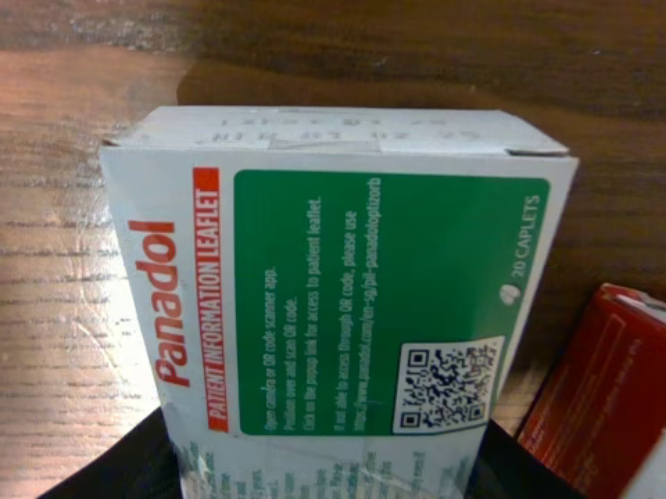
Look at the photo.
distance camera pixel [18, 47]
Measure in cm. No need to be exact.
6 centimetres.
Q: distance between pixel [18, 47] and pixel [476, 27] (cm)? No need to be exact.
7 centimetres.
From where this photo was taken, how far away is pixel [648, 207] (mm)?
80 millimetres.
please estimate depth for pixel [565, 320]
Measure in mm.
90 millimetres.
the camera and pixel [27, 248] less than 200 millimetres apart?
Yes.
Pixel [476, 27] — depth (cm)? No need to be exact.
7 centimetres.
